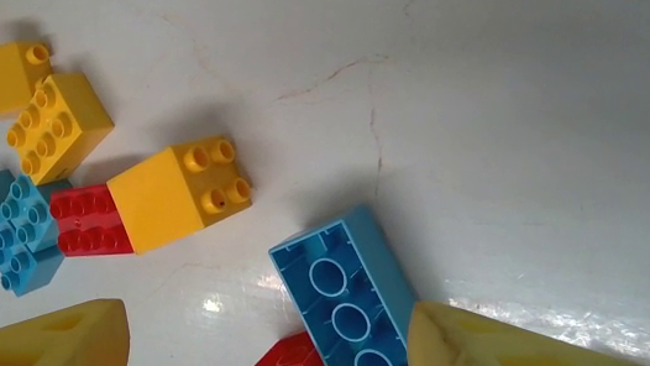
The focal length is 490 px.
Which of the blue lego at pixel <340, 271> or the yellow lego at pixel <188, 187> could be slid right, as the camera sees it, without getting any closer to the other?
the blue lego

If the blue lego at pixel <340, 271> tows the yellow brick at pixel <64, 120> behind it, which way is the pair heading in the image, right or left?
right

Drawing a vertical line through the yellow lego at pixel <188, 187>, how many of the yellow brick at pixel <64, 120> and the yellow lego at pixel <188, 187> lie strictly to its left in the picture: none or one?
one

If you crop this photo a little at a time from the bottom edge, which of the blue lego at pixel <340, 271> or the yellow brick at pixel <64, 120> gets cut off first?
the blue lego

